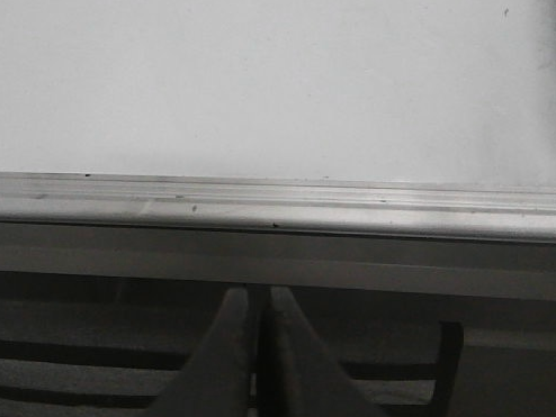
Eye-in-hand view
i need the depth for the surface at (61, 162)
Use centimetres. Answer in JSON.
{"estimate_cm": 24.1}

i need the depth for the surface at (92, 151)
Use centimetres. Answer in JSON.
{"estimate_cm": 23.9}

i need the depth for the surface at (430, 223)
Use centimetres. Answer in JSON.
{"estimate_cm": 22.2}

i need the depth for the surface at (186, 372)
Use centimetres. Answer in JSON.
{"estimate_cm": 8.1}

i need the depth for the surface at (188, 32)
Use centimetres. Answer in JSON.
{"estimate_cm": 23.2}

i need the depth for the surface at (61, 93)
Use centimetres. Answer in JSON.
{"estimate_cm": 23.9}

